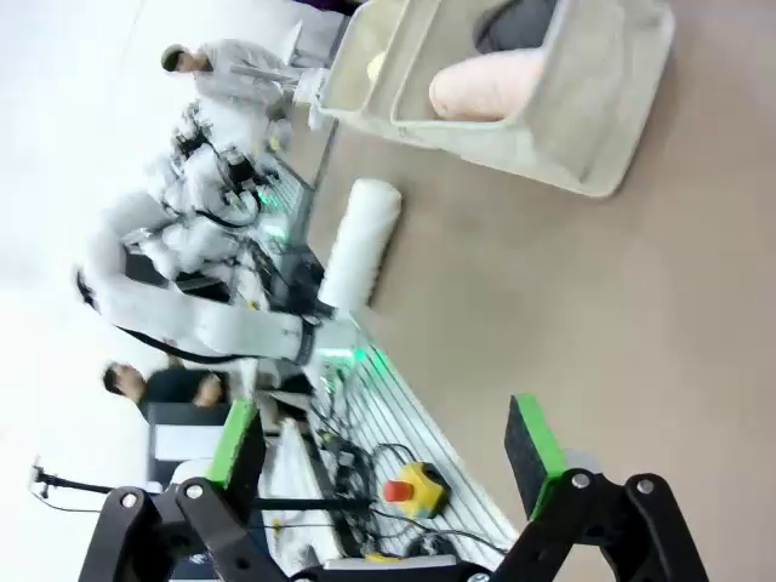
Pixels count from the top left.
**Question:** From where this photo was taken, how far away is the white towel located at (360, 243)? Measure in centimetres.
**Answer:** Approximately 68.5 centimetres.

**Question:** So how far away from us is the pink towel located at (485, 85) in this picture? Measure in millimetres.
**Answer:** I'd say 422 millimetres.

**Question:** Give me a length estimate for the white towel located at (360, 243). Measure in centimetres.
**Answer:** Somewhere around 21.9 centimetres.

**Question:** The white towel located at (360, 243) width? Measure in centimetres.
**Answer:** The white towel located at (360, 243): about 7.8 centimetres.

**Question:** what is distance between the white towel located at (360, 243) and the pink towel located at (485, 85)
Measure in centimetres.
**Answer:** Around 33.1 centimetres, point to point.

